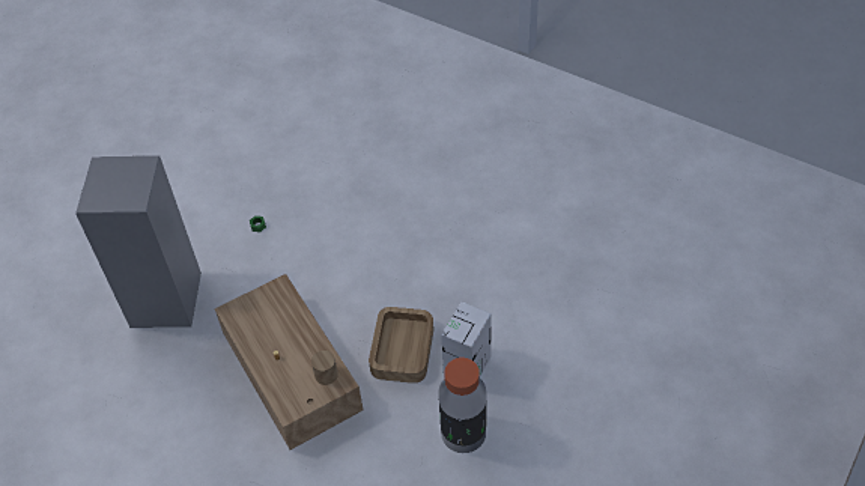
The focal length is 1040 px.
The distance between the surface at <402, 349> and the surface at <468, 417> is 6 in.
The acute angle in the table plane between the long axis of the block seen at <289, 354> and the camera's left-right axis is 59°.
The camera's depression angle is 52°.
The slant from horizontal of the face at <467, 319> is 0°.
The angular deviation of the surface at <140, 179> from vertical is 90°.
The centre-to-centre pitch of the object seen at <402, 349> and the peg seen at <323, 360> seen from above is 3 in.
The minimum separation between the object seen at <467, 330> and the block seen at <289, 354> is 3 in.
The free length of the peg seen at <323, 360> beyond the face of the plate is 1 in.
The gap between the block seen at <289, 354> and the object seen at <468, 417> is 3 in.
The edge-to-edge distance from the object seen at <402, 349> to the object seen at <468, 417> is 2 in.
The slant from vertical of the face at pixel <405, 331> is 90°.
